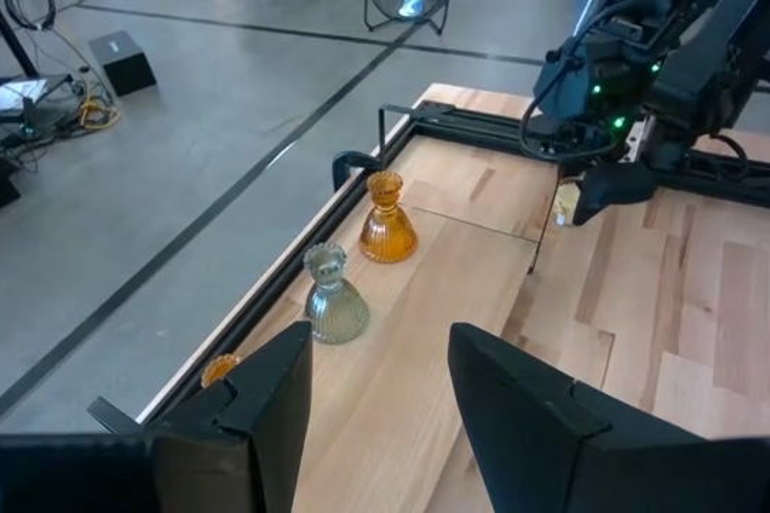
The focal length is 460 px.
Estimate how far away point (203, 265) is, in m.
1.840
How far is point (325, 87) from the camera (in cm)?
274.5
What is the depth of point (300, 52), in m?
3.114
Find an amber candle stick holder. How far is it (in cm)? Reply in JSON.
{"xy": [388, 240], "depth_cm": 52.7}
